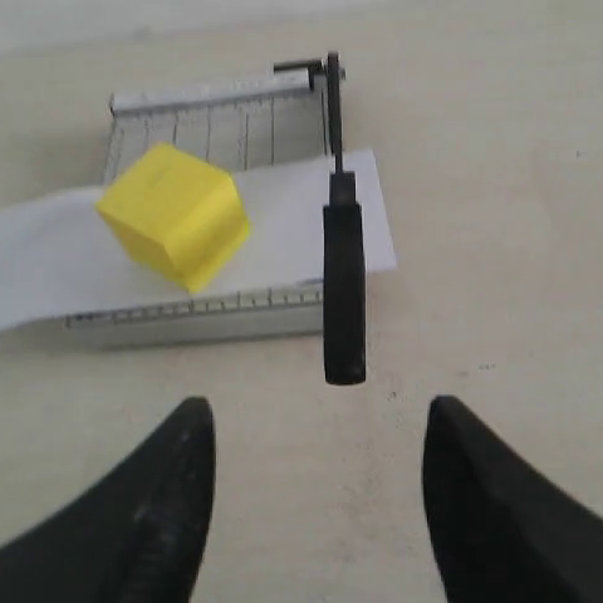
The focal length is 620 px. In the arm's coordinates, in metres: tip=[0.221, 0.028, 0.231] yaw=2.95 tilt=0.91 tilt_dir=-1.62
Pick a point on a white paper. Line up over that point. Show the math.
White paper: pixel (42, 258)
Going straight down, the gripper lands at: (388, 574)
Offset right in the picture ≈ -0.226 m
Offset up in the picture ≈ 0.193 m
Picture right, in the arm's axes = (cos(yaw), sin(yaw)) = (cos(2.95), sin(2.95)) = (-0.982, 0.190)
Picture up, in the arm's axes = (-sin(yaw), cos(yaw)) = (-0.190, -0.982)
Move = offset right · picture right + offset up · picture up = -0.226 · (-0.982, 0.190) + 0.193 · (-0.190, -0.982) = (0.185, -0.232) m
New position = tip + move = (0.221, 0.028) + (0.185, -0.232) = (0.406, -0.204) m
Length of the move = √(0.185² + (-0.232)²) = 0.297 m
Lined up before moving (within 0.02 m)? 0.297 ≥ 0.02, so no
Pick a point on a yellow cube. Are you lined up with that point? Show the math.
Yellow cube: pixel (172, 210)
Going straight down, the gripper lands at: (388, 574)
Offset right in the picture ≈ -0.112 m
Offset up in the picture ≈ 0.181 m
Picture right, in the arm's axes = (cos(yaw), sin(yaw)) = (cos(2.95), sin(2.95)) = (-0.982, 0.190)
Picture up, in the arm's axes = (-sin(yaw), cos(yaw)) = (-0.190, -0.982)
Move = offset right · picture right + offset up · picture up = -0.112 · (-0.982, 0.190) + 0.181 · (-0.190, -0.982) = (0.076, -0.199) m
New position = tip + move = (0.221, 0.028) + (0.076, -0.199) = (0.297, -0.171) m
Length of the move = √(0.076² + (-0.199)²) = 0.213 m
Lined up (within 0.02 m)? 0.213 ≥ 0.02, so no
